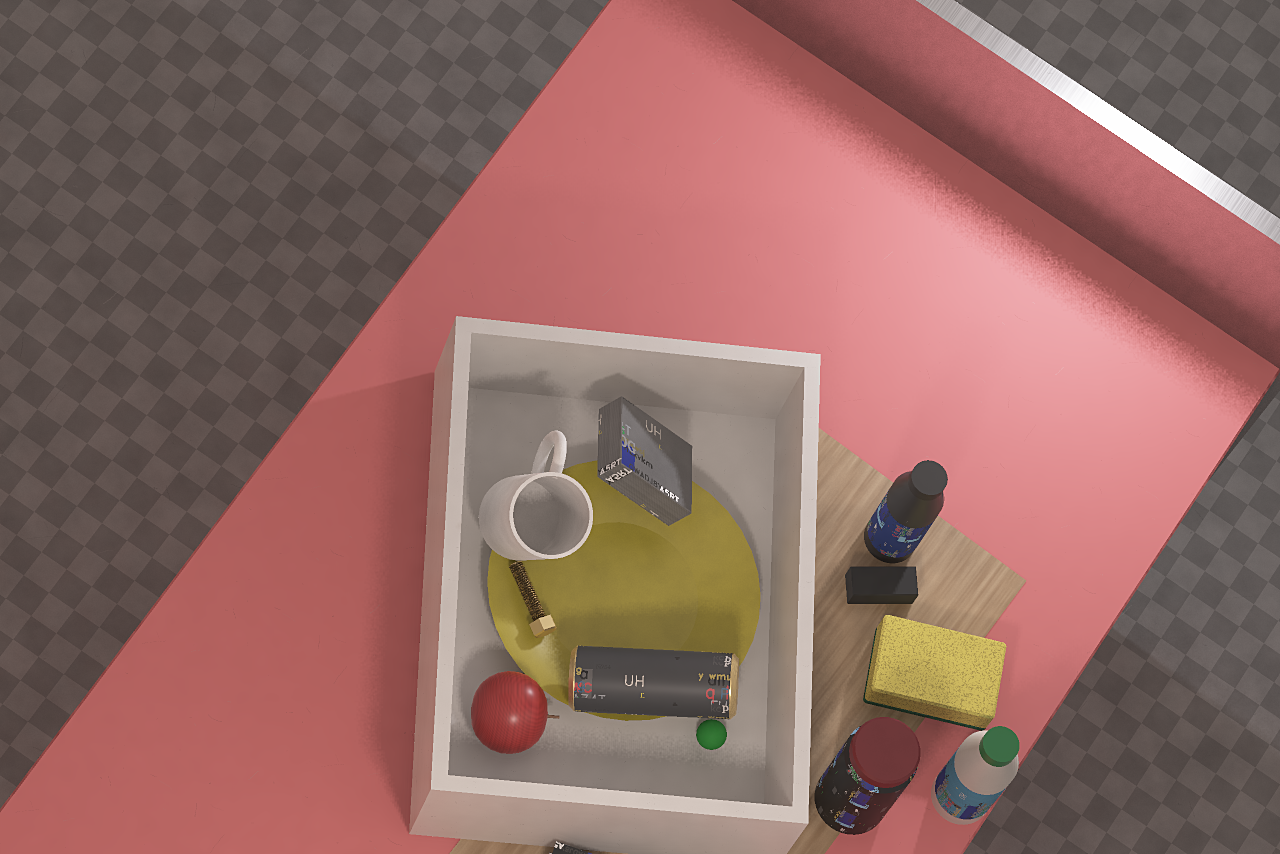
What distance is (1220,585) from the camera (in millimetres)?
5203

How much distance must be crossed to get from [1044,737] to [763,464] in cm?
79.5

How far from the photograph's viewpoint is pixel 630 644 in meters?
4.336

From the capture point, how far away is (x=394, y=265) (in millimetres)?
5167

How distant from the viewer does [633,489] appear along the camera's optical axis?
4.303 m

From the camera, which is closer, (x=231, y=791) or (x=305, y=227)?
(x=231, y=791)

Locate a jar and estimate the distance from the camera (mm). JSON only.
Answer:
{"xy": [867, 775], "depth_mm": 4192}

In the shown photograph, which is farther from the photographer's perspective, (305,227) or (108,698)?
(305,227)

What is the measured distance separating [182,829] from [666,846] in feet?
1.265

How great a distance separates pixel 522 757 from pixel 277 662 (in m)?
0.211

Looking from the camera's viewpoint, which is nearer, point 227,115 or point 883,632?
point 883,632

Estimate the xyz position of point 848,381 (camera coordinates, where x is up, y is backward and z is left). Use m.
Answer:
(0.038, -4.465, -0.175)

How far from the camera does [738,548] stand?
14.322 feet

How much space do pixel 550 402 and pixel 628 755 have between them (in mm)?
309

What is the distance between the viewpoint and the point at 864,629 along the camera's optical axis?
438.5 cm

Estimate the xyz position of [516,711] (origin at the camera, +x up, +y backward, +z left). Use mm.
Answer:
(-226, -4233, 98)

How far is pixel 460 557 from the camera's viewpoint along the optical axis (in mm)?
4341

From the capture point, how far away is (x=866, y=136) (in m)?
4.551

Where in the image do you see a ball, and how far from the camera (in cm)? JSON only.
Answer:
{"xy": [711, 734], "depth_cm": 429.9}
